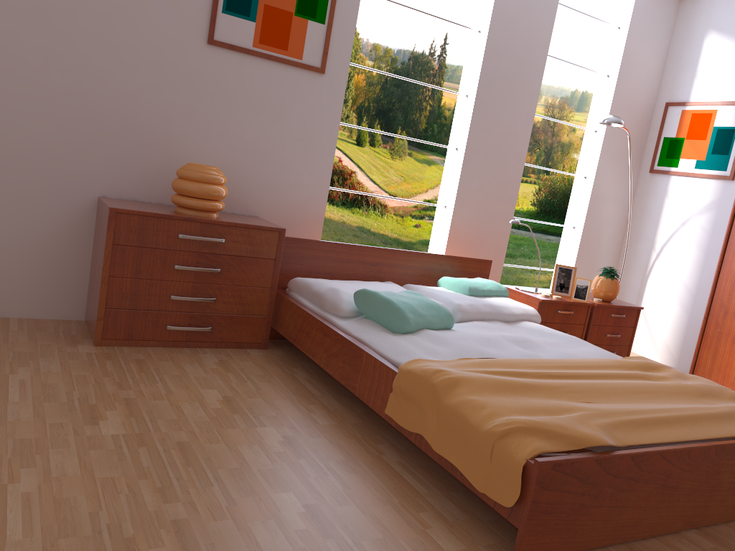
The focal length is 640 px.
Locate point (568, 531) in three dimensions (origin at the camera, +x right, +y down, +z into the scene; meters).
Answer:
(0.56, 0.71, 1.76)

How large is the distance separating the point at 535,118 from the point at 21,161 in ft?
16.0

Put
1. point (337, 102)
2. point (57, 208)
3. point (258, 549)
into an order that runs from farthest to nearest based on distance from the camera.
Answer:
1. point (337, 102)
2. point (57, 208)
3. point (258, 549)

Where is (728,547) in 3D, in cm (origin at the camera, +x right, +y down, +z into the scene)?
(113, 85, 199)

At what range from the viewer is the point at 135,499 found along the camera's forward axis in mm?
1680

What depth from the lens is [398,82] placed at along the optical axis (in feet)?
19.5

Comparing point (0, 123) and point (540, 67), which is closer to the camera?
point (0, 123)

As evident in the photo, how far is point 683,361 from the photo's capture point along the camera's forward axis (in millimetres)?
4411

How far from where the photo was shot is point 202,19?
3.11 metres

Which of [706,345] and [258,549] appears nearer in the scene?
[258,549]

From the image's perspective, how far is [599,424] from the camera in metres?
1.92

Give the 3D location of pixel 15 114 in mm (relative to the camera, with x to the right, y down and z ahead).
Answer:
(-1564, -716, 2827)

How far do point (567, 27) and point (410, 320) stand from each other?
477 cm

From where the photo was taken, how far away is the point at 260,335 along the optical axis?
125 inches

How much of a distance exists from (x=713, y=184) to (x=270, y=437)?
3612 mm

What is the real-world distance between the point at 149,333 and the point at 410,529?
165 cm

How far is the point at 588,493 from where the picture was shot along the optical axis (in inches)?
69.7

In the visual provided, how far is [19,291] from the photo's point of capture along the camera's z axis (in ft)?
9.80

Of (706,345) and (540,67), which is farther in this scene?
(540,67)

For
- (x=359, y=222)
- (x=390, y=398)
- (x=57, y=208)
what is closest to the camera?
(x=390, y=398)

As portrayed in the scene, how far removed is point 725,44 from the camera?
4323 mm

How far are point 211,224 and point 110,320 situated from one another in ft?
2.01

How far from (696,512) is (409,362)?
41.1 inches
